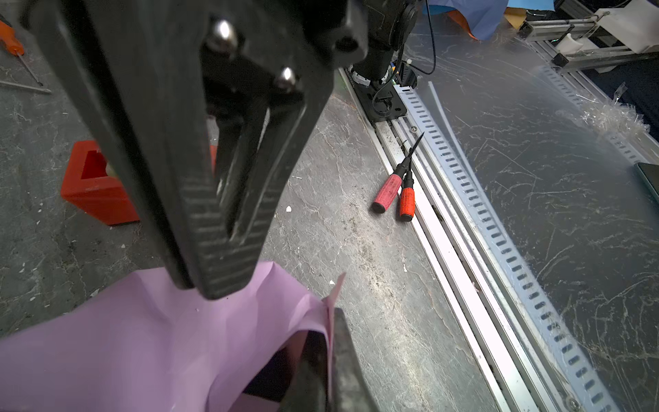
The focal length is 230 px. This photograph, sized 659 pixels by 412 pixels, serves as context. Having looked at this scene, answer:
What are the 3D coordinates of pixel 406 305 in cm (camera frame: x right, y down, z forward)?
(8.8, 11.6, 26.2)

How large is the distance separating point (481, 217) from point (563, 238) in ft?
0.399

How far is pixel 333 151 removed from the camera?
0.346 m

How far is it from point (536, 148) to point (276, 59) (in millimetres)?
515

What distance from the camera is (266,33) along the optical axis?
6.1 centimetres

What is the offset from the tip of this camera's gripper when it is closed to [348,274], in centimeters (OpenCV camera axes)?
(2.3, 3.4, 17.4)

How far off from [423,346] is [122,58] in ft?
0.989

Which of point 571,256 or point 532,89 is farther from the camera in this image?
point 532,89

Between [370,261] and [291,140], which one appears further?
[370,261]

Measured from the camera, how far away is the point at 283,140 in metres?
0.078

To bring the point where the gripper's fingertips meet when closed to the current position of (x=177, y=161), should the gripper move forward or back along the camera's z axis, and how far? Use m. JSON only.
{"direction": "back", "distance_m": 0.042}

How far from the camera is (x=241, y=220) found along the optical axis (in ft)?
0.242

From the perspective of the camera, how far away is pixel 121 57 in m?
0.046

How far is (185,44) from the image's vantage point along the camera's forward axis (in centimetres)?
4.7

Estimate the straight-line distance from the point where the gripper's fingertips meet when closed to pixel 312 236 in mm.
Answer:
190

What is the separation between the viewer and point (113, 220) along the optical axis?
24.5 centimetres

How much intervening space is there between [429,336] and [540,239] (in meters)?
0.218

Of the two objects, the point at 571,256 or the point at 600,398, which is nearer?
the point at 600,398

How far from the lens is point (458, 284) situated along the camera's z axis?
282 millimetres

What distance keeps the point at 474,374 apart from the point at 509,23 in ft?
2.505

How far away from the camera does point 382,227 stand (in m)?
0.301

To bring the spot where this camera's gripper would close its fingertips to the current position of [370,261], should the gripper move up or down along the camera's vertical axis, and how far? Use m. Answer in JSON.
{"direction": "down", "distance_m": 0.023}

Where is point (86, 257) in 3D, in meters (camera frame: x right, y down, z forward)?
(-0.251, 0.060, 0.239)

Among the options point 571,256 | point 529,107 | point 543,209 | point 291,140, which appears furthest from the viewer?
point 529,107

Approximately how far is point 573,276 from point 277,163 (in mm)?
423

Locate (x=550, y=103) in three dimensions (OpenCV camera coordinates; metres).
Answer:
(0.456, -0.177, 0.473)

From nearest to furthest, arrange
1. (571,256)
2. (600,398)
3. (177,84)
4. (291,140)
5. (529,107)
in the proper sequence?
(177,84) → (291,140) → (600,398) → (571,256) → (529,107)
